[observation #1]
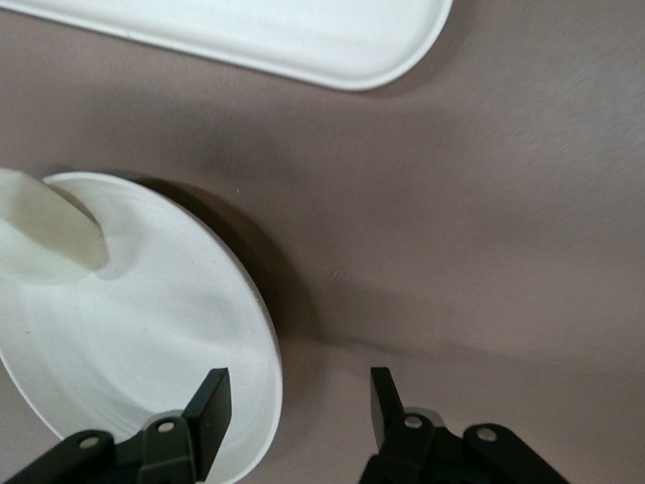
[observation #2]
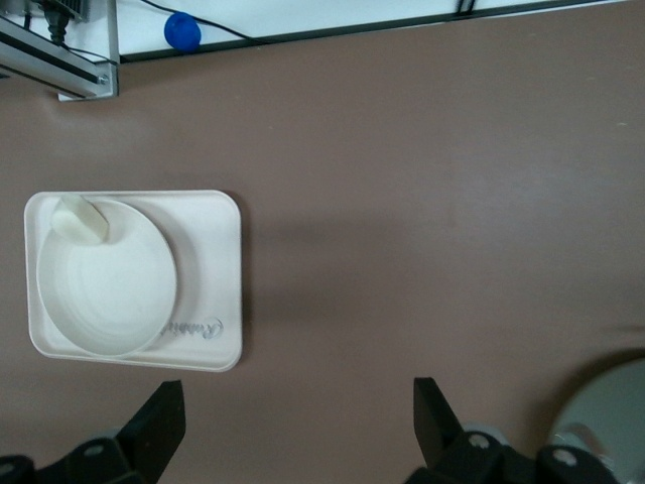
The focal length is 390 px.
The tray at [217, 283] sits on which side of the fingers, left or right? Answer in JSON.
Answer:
{"value": "left"}
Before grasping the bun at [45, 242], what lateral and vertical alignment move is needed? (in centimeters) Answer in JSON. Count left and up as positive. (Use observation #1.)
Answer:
{"left_cm": 12.4, "up_cm": 5.7}
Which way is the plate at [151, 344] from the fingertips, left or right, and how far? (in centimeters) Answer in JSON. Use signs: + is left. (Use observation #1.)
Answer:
{"left_cm": 9.4}
